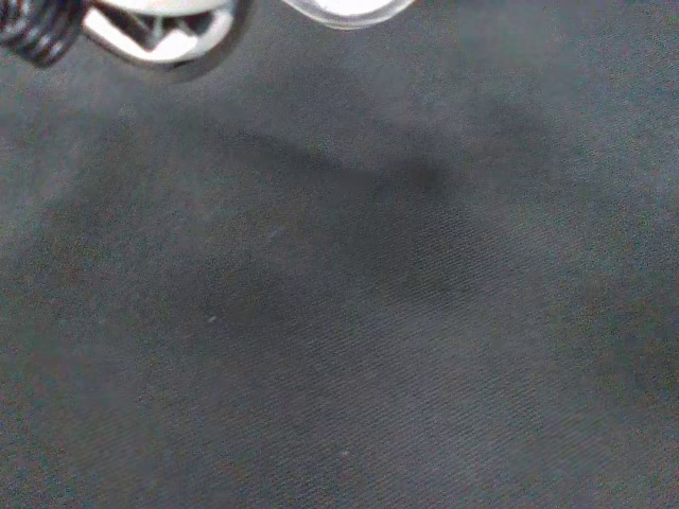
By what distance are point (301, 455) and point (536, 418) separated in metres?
0.049

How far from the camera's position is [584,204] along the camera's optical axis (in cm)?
16.4

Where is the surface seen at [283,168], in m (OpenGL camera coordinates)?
(-0.014, 0.021, -0.158)

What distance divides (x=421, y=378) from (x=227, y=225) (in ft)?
0.180

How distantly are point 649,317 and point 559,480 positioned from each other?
4.6 centimetres

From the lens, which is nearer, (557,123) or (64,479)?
(64,479)

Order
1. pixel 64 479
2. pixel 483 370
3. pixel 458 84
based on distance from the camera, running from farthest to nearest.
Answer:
pixel 458 84
pixel 483 370
pixel 64 479

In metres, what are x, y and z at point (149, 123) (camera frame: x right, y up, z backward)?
(-0.047, 0.032, -0.159)

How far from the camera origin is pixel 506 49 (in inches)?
7.46

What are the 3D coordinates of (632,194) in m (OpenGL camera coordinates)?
(0.074, 0.016, -0.167)

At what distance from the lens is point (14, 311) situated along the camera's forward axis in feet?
0.430

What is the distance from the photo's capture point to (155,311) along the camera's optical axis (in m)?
0.135

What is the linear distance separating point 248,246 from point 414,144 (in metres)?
0.052

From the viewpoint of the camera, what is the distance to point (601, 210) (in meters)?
0.163

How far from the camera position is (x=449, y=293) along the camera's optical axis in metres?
0.146

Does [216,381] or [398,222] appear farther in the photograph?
[398,222]

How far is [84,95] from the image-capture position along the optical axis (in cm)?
16.1

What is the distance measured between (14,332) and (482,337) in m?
0.096

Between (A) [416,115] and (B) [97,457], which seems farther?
(A) [416,115]

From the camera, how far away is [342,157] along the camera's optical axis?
16.1 centimetres

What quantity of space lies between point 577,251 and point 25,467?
126mm

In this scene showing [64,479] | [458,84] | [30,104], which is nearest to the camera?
[64,479]

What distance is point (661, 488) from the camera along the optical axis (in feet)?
0.424
